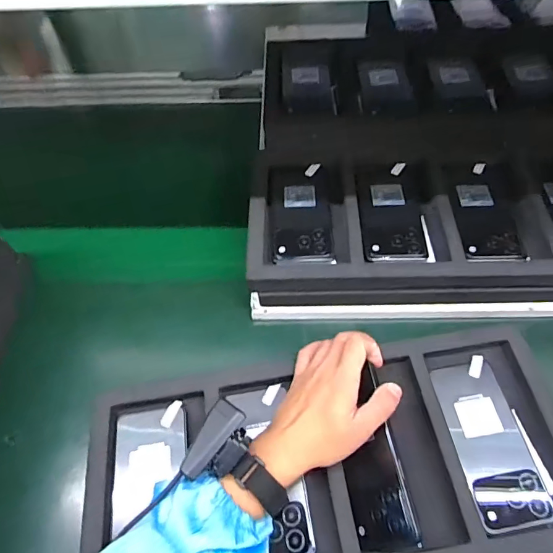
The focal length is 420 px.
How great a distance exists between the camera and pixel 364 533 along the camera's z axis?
386 mm

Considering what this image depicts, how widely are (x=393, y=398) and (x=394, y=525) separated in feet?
0.343

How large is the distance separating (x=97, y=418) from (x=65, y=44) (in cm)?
101.7

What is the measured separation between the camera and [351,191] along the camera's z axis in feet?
1.772

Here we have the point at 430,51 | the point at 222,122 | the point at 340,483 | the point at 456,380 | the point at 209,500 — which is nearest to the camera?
the point at 209,500

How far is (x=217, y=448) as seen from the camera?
360 millimetres

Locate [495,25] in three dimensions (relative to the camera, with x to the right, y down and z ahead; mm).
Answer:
(364, -417, 690)

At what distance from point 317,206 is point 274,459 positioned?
30.6 cm

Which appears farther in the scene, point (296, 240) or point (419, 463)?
point (296, 240)

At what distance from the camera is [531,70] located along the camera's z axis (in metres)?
0.574

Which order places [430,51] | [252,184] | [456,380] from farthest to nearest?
[430,51], [252,184], [456,380]

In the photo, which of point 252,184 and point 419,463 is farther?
point 252,184

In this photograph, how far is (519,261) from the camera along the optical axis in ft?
1.546

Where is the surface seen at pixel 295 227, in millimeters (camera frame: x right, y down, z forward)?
(24, -60, 515)

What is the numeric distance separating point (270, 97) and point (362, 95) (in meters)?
0.132

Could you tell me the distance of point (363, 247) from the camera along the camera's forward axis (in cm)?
49.3

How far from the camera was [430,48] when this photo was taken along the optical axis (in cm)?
66.3

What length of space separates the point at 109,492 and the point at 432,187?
1.664ft

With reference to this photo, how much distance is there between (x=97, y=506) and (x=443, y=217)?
1.584 ft

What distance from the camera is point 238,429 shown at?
1.217 feet

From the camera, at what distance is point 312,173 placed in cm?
57.0

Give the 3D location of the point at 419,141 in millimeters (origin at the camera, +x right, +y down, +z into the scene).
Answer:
(197, -187, 577)

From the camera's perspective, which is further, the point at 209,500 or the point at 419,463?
the point at 419,463
